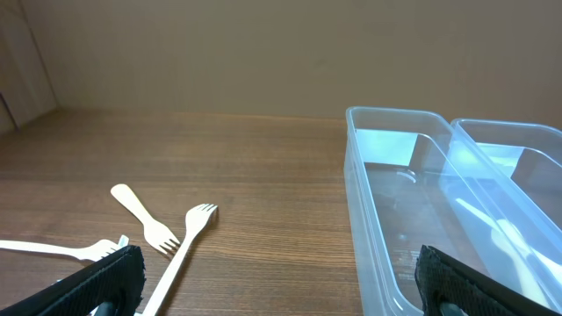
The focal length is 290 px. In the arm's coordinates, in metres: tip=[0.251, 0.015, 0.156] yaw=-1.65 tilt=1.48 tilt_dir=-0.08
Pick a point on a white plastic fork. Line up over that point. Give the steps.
White plastic fork: pixel (161, 238)
Going straight down, the gripper lands: below the picture
Error right in the picture ≈ -0.128 m
Error up in the picture ≈ 0.156 m
Picture right, in the arm's axes = (cos(yaw), sin(yaw)) = (cos(-1.65), sin(-1.65)) = (-0.079, -0.997)
Picture up, in the arm's axes = (-sin(yaw), cos(yaw)) = (0.997, -0.079)
Move = error right · picture right + error up · picture up = -0.128 · (-0.079, -0.997) + 0.156 · (0.997, -0.079) = (0.166, 0.115) m
Target = tip + move = (0.251, 0.015) + (0.166, 0.115) = (0.417, 0.130) m
Length of the move = √(0.166² + 0.115²) = 0.202 m
Lined up to begin with (within 0.02 m)? 0.202 ≥ 0.02, so no
